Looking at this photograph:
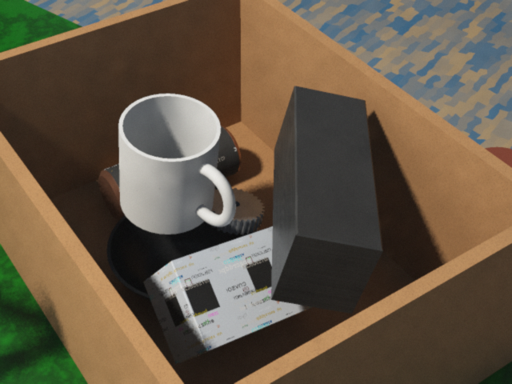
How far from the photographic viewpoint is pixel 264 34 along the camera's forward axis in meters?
0.78

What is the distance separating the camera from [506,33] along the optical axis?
2246 millimetres

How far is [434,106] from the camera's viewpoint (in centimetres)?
198.9

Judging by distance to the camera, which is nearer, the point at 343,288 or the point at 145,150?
the point at 343,288

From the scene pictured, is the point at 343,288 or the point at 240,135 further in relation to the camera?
the point at 240,135

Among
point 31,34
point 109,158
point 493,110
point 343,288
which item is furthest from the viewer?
point 493,110

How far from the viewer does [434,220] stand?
0.67 meters

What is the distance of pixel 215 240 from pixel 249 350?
0.402ft

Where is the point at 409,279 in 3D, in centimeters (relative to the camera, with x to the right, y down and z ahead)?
(13.7, 7.8, 72.7)

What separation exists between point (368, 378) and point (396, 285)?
21.2 cm

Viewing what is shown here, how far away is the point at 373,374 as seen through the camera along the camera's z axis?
52.1 centimetres

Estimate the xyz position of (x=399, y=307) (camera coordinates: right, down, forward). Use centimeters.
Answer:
(8.6, 6.9, 48.8)

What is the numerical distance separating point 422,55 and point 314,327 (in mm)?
1597

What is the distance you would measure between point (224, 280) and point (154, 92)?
0.27 meters

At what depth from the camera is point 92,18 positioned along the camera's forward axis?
7.504 ft

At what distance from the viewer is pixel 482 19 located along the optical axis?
7.543 feet

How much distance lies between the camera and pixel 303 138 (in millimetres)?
609

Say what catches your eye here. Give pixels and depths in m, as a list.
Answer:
- box (217, 295): 0.594 m
- mug (174, 182): 0.635 m
